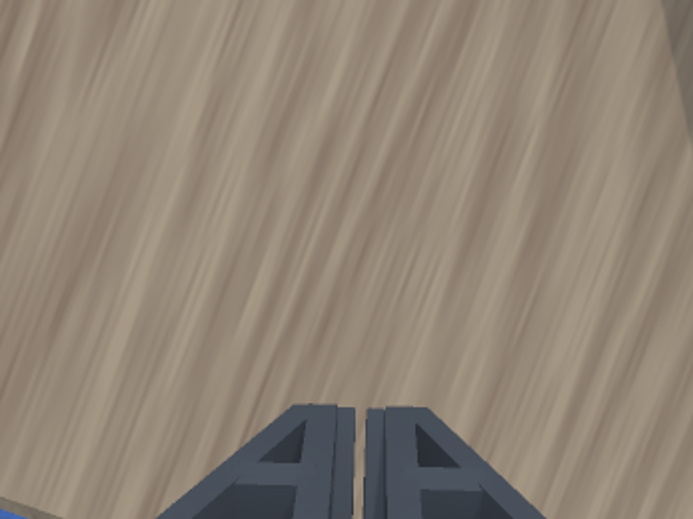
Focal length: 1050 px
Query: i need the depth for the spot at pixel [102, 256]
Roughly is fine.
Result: Approximately 12 centimeters.
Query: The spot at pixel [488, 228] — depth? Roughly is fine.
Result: Approximately 12 centimeters.
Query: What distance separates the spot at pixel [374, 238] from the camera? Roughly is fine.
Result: Approximately 12 centimeters.
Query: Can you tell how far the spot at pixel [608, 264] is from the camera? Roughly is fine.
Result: Approximately 12 centimeters.
